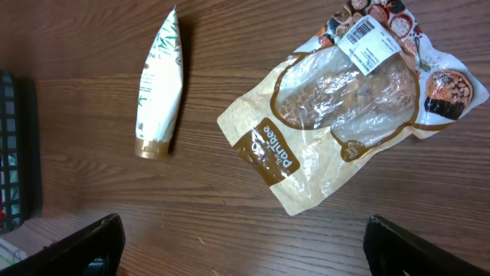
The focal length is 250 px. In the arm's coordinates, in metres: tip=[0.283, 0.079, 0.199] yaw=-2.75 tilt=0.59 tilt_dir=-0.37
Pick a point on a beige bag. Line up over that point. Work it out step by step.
Beige bag: pixel (339, 103)
Going straight down, the gripper lands at: (319, 164)
Gap right in the image ~ 0.018 m
Gap up in the image ~ 0.063 m
Image right, in the arm's axes = (cos(yaw), sin(yaw)) = (cos(-2.75), sin(-2.75)) = (-0.924, -0.382)
Image up, in the arm's axes = (-sin(yaw), cos(yaw)) = (0.382, -0.924)
Move = gap right * image right + gap up * image up = 0.018 * (-0.924, -0.382) + 0.063 * (0.382, -0.924) = (0.007, -0.065) m
Target = tip + move = (0.283, 0.079) + (0.007, -0.065) = (0.290, 0.014) m
Length of the move = sqrt(0.007**2 + (-0.065)**2) = 0.065 m
Lined up before the move (within 0.02 m)? 0.065 >= 0.02, so no
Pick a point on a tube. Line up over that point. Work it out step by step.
Tube: pixel (161, 83)
Going straight down, the gripper lands at: (319, 164)
Gap right in the image ~ -0.213 m
Gap up in the image ~ 0.099 m
Image right, in the arm's axes = (cos(yaw), sin(yaw)) = (cos(-2.75), sin(-2.75)) = (-0.924, -0.382)
Image up, in the arm's axes = (-sin(yaw), cos(yaw)) = (0.382, -0.924)
Move = gap right * image right + gap up * image up = -0.213 * (-0.924, -0.382) + 0.099 * (0.382, -0.924) = (0.235, -0.010) m
Target = tip + move = (0.283, 0.079) + (0.235, -0.010) = (0.518, 0.069) m
Length of the move = sqrt(0.235**2 + (-0.010)**2) = 0.235 m
Lined up before the move (within 0.02 m)? 0.235 >= 0.02, so no
